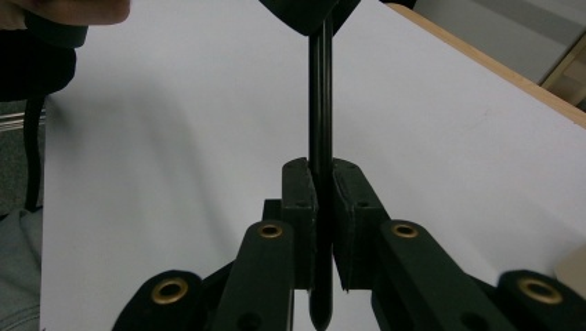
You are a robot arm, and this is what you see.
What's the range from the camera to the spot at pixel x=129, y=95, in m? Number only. 0.27
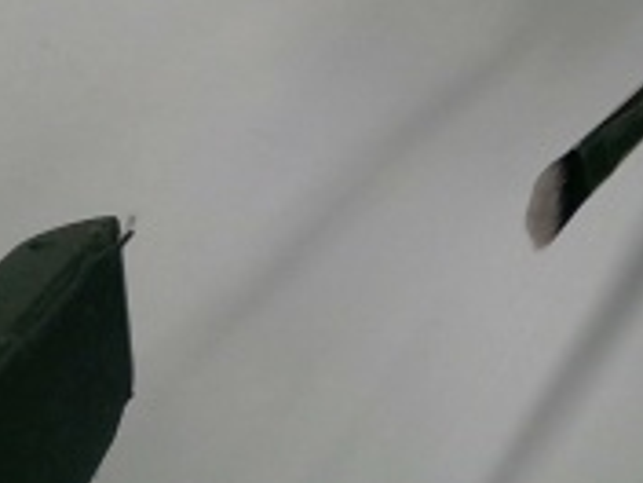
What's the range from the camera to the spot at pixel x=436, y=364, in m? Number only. 0.21
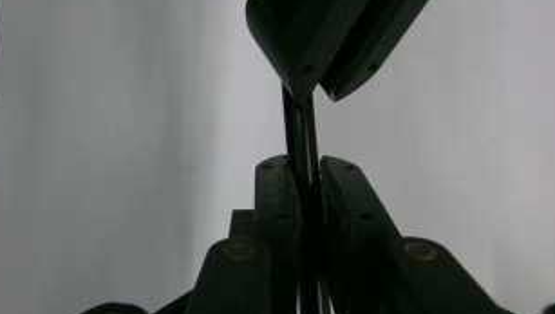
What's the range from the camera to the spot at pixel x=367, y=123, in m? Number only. 0.20
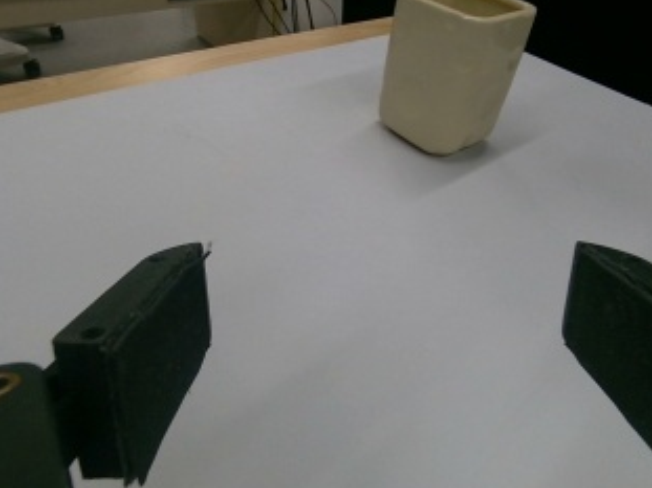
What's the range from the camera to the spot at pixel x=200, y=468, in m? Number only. 0.18
